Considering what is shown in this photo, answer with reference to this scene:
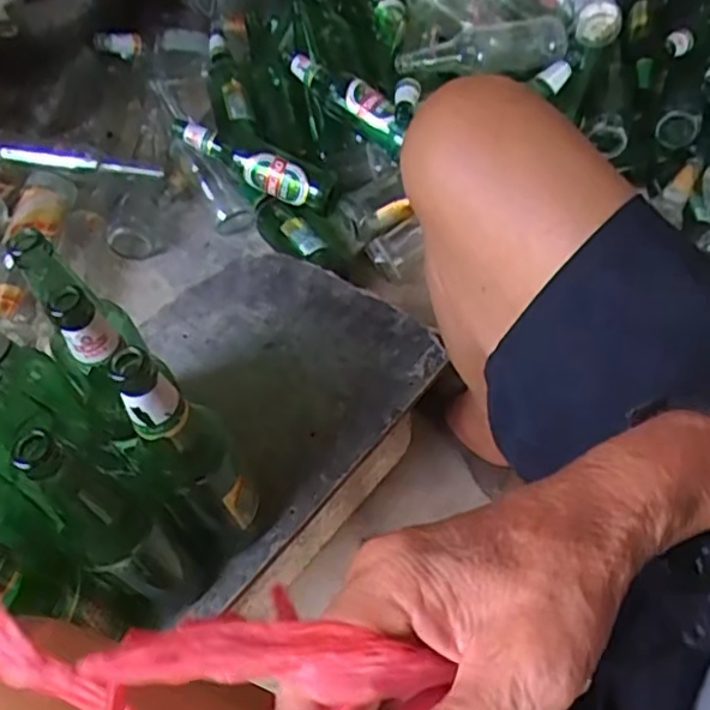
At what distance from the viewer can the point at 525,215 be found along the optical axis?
0.427 m

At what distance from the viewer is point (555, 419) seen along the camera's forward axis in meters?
0.475

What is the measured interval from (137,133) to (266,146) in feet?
0.942

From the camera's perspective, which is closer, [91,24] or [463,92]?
[463,92]

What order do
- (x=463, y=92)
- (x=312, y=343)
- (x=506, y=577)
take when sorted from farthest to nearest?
(x=312, y=343) → (x=463, y=92) → (x=506, y=577)

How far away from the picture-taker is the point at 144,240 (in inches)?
41.49

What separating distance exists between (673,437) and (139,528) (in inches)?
14.44

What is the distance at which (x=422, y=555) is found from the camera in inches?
8.98

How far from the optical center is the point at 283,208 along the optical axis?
41.48 inches

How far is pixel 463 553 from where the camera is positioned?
228 millimetres

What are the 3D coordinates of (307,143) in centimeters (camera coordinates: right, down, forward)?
(-7.4, -33.2, 109.3)

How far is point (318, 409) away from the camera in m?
0.703

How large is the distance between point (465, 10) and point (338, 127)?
0.276 m

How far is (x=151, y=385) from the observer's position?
42.9cm

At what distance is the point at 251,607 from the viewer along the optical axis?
29.71 inches

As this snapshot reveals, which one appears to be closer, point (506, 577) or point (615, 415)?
point (506, 577)

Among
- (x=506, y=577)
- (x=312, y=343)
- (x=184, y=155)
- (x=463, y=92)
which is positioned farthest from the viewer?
(x=184, y=155)

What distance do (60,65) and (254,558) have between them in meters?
1.018

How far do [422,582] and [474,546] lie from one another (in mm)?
21

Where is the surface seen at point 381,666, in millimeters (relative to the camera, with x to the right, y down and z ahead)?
(8, 97, 218)

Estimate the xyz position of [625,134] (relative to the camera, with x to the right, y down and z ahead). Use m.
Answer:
(0.414, -0.337, 1.068)

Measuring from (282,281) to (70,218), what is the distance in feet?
1.420

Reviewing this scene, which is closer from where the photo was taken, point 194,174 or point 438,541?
point 438,541
